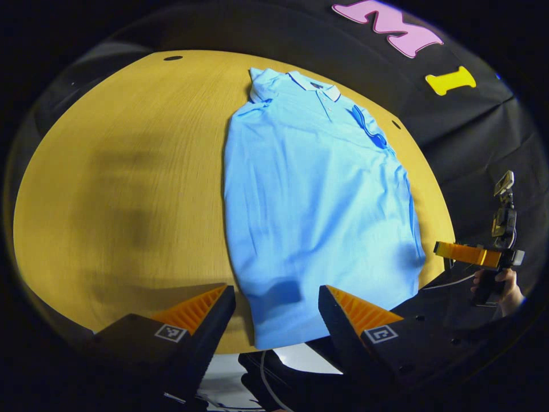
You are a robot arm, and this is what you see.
* **pixel (x=219, y=141) camera distance:** 7.8 inches.
* **lens-to-pixel (x=329, y=169) distance:** 9.6 inches.
* **depth at pixel (x=236, y=104):** 9.5 inches.
* **farther from lens, pixel (x=243, y=108) or pixel (x=358, y=94):** Pixel (x=358, y=94).
* **pixel (x=272, y=143) depth estimate:** 8.8 inches.
